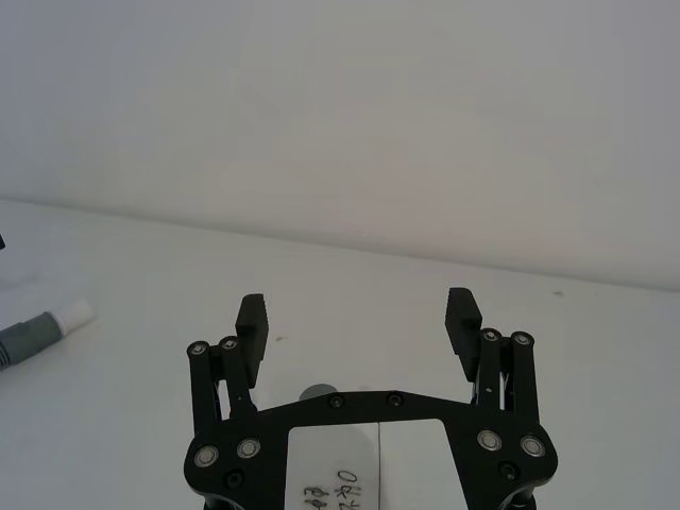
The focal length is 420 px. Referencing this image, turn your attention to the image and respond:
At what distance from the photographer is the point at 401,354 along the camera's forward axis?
0.352 m

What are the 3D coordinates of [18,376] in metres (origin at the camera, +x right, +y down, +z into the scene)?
(-0.241, 0.091, 0.309)

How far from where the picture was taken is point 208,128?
0.494 meters

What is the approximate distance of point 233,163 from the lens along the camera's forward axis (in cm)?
50.9

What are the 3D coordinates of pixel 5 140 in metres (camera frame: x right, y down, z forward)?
(-0.452, -0.154, 0.556)

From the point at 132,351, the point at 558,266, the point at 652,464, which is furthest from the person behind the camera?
the point at 558,266

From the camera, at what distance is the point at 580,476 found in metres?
0.258

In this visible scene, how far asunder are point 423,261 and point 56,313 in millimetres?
361

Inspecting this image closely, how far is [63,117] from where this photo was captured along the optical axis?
518 mm

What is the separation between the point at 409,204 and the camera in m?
0.473

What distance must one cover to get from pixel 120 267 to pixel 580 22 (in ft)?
1.623

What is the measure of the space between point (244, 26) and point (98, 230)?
297mm

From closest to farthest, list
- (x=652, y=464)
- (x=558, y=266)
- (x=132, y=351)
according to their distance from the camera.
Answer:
(x=652, y=464) → (x=132, y=351) → (x=558, y=266)

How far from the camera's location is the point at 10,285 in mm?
415

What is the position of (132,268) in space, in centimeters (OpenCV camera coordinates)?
(-22.3, 1.4, 44.2)

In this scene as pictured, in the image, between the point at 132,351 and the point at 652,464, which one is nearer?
the point at 652,464

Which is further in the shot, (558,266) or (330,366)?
(558,266)

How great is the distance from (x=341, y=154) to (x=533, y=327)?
265 mm

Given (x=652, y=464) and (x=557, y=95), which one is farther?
(x=557, y=95)

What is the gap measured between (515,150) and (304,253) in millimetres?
249

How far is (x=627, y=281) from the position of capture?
0.450m

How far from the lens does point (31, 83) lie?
50.1 centimetres

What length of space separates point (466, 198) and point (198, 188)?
0.334m
